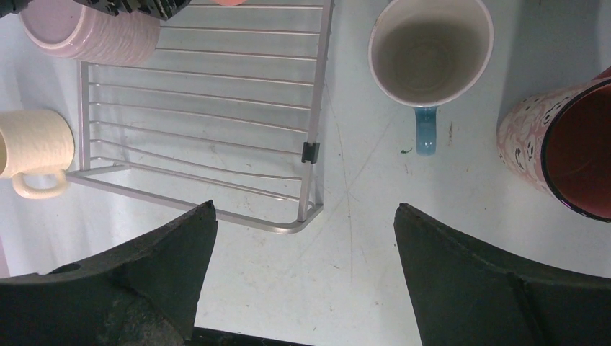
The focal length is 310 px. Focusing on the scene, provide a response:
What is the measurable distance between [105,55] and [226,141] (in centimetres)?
15.4

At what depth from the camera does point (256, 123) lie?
37.7 centimetres

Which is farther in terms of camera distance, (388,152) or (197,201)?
(197,201)

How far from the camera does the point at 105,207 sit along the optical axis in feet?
1.592

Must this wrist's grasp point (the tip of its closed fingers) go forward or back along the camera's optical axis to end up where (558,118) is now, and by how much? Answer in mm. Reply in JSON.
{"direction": "forward", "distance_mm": 37}

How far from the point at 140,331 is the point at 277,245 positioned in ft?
1.056

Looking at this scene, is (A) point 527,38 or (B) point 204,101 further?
(B) point 204,101

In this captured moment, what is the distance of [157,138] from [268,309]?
28.1 centimetres

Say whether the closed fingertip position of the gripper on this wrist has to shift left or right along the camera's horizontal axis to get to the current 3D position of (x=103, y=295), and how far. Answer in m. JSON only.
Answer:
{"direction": "left", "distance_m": 0.043}

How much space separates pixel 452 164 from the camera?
31.8cm

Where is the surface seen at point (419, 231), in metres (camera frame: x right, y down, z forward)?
(0.042, 0.022, 0.117)

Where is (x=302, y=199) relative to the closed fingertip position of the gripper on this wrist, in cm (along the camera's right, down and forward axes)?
(-0.3, 0.8, 15.1)

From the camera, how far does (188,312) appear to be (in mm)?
114

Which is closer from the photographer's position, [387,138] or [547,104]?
[547,104]

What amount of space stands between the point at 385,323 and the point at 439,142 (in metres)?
0.223

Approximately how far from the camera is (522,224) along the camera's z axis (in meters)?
0.307

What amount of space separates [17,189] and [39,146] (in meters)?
0.066

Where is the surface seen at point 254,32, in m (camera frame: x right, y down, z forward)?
(-0.062, -0.163, 0.357)

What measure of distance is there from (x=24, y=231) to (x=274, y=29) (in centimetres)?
58.9

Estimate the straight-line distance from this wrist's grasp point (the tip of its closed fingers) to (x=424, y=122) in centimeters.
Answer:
13.8

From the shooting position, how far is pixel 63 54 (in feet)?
0.947

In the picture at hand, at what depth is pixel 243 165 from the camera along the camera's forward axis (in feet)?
1.295

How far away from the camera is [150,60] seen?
41.1 cm

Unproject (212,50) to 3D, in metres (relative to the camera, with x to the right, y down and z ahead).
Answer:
(-0.118, -0.151, 0.380)

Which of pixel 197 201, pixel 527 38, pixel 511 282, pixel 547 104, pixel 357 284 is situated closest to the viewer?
pixel 511 282

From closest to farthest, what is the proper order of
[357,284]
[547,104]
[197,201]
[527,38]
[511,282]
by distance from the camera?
[511,282] < [547,104] < [527,38] < [357,284] < [197,201]

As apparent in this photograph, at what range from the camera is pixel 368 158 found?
0.343 meters
